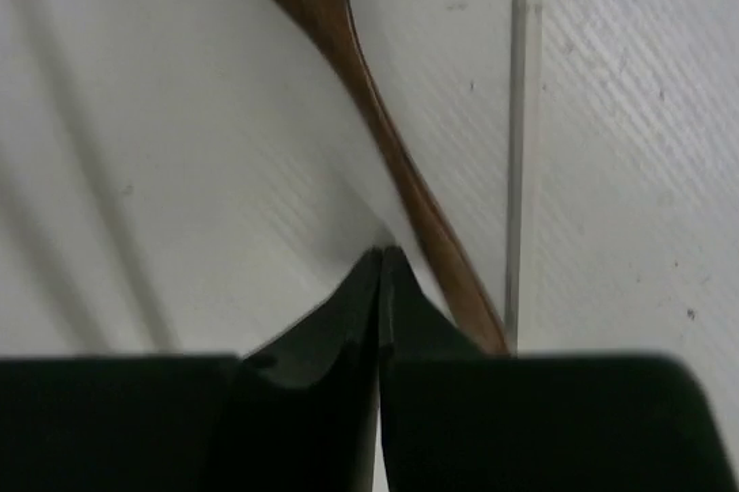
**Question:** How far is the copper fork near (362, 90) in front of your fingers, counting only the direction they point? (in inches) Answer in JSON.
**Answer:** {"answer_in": 0.9}

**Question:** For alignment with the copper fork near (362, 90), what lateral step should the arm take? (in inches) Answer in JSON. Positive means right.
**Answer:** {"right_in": -0.2}

